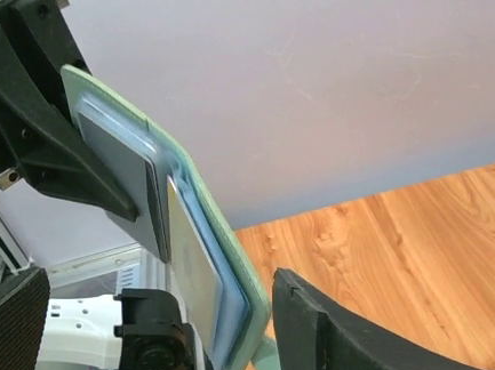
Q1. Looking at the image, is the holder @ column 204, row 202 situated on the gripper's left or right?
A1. right

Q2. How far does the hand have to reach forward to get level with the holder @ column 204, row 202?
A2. ~0.047 meters

